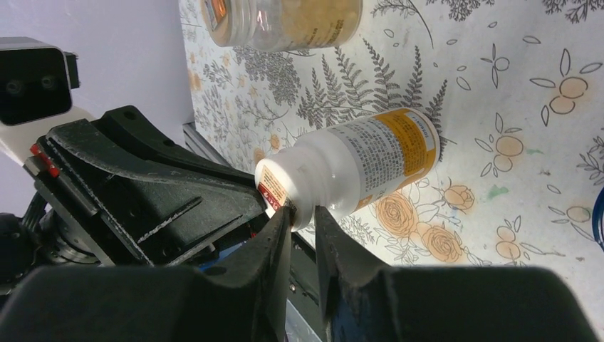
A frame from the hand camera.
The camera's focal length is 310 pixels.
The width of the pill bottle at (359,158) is 45 millimetres.
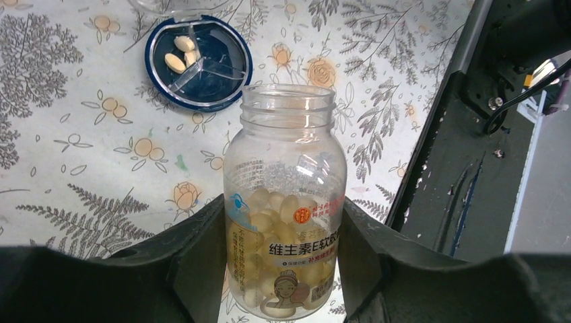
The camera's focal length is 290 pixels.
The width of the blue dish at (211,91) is 75 millimetres.
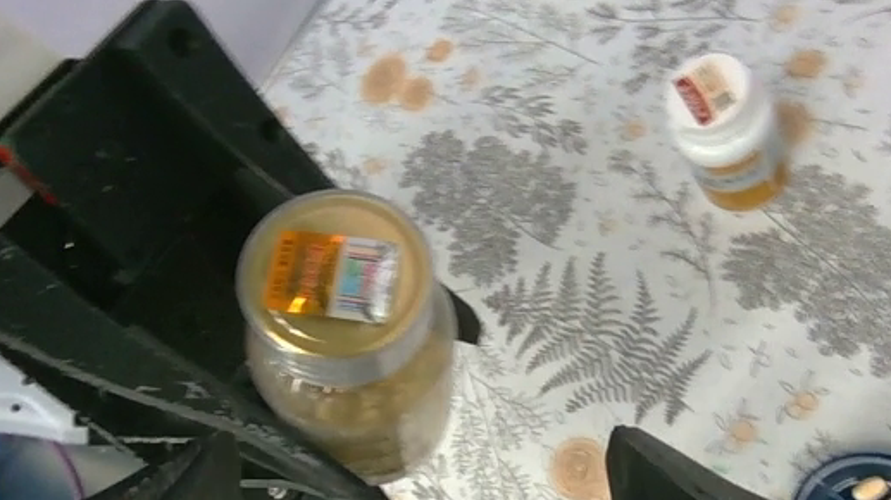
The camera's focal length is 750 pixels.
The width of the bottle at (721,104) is 48 millimetres.
